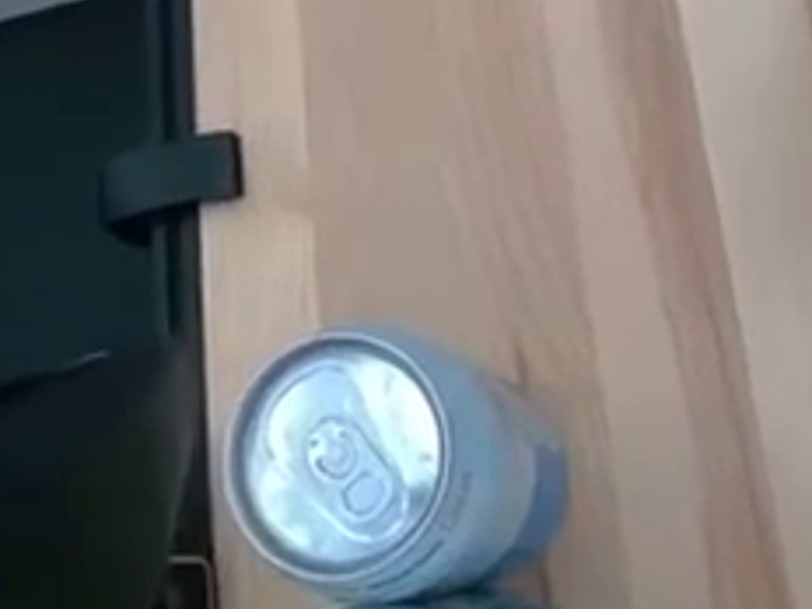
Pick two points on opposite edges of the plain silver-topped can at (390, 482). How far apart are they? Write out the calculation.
Real size ≈ 6.0 cm
Edge pixels: (328, 592), (461, 358)
Size in pixels = √((461 − 328)² + (592 − 358)²) = 269 px
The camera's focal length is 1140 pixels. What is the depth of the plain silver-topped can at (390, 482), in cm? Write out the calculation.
Distance = focal length × real size ÷ size in pixels = 1140 × 6.0 ÷ 269 = 25.4 cm
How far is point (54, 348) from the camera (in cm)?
138.0
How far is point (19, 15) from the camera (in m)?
1.561
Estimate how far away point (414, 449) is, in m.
0.253
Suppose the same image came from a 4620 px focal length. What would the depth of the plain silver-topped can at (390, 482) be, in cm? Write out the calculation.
Distance = focal length × real size ÷ size in pixels = 4620 × 6.0 ÷ 269 = 103.0 cm
